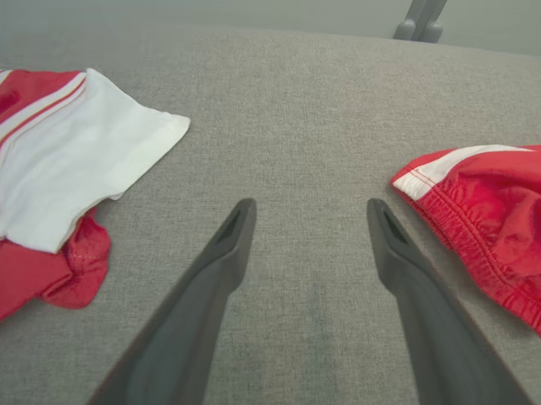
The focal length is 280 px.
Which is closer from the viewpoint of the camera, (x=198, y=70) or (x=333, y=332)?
(x=333, y=332)

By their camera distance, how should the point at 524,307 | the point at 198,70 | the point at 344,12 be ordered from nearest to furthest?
the point at 524,307 < the point at 198,70 < the point at 344,12

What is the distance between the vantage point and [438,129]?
9.32 inches

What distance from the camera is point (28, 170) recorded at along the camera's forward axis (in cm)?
18.4

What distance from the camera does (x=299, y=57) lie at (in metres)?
0.28

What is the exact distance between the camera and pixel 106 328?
17.1cm

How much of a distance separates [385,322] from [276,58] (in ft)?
0.85

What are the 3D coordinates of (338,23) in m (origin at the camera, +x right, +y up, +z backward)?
(0.142, 0.380, -0.558)

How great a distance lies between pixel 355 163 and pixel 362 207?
3.8cm

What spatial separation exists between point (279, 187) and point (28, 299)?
0.522 ft

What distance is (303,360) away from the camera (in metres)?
0.16

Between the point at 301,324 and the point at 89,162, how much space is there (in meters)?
0.18

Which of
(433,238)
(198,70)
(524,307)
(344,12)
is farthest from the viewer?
(344,12)

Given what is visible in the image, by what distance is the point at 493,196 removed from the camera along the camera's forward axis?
158mm

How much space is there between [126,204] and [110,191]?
13mm

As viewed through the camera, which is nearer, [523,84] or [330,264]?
[330,264]

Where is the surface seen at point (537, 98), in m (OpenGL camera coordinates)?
(0.300, 0.117, -0.268)

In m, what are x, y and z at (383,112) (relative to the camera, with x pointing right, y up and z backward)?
(0.104, 0.083, -0.244)

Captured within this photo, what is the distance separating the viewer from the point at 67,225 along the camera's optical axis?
6.76 inches

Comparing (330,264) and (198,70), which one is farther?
(198,70)

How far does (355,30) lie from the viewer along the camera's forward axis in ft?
1.87

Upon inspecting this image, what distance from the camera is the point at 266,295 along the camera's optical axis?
0.579 feet

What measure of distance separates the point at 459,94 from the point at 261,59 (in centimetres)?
20.9
